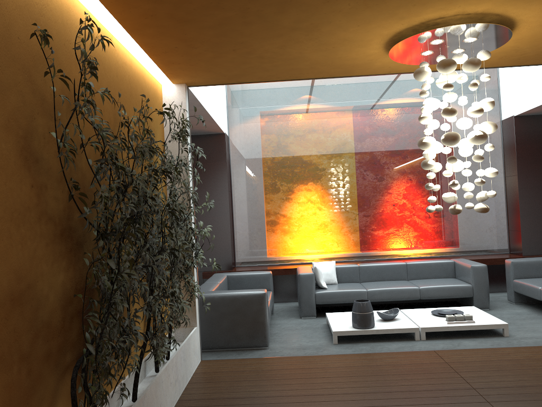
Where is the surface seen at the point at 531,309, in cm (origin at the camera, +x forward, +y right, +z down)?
(666, 370, 151)

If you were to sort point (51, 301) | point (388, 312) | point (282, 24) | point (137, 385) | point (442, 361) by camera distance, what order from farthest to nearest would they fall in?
1. point (388, 312)
2. point (442, 361)
3. point (282, 24)
4. point (137, 385)
5. point (51, 301)

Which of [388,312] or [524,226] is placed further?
[524,226]

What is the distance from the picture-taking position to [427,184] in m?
3.98

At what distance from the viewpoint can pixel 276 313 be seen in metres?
7.27

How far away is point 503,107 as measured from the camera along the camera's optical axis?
27.7ft

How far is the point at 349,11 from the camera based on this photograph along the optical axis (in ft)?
11.2

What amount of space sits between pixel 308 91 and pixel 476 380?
593cm

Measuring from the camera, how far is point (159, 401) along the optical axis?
11.4 ft

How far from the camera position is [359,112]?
8.62 metres

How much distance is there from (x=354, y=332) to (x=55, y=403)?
3687 millimetres

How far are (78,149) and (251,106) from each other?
602 cm

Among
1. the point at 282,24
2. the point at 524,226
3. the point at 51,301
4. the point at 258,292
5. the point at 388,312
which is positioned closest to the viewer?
the point at 51,301

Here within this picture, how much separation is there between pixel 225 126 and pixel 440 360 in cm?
531

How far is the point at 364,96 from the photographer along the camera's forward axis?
28.3ft

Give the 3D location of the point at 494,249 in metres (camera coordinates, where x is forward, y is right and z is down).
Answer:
(8.49, 4.05, 0.83)

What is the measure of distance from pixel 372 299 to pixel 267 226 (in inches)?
102

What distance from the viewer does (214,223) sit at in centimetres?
820

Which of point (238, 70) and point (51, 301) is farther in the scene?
point (238, 70)

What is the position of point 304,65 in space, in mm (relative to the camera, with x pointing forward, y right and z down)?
(4633, 332, -1361)

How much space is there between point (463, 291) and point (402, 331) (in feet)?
5.96

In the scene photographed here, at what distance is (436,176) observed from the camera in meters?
8.55
